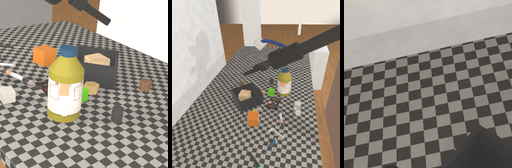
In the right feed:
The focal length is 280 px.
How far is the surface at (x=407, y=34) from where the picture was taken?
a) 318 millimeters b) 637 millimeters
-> b
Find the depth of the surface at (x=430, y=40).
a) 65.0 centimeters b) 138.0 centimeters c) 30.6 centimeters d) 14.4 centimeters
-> a
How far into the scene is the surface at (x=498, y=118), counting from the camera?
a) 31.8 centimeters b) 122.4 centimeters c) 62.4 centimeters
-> a
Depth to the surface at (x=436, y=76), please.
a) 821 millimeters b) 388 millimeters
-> b
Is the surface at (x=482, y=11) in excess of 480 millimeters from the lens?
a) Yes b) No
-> a
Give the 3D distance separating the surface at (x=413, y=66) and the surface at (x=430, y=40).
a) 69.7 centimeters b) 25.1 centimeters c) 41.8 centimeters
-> b
